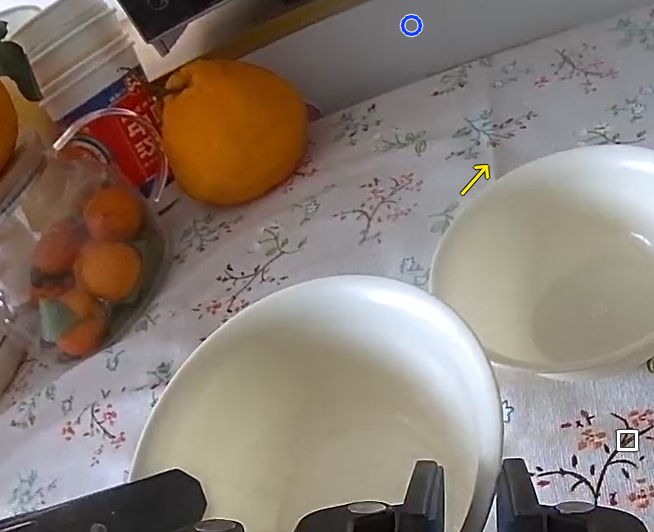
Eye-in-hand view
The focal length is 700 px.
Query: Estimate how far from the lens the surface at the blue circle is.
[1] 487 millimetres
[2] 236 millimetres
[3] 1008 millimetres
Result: 1
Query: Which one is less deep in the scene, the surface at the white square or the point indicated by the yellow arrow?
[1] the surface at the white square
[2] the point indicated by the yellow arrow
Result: 1
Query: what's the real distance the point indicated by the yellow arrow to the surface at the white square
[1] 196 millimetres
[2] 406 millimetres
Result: 1
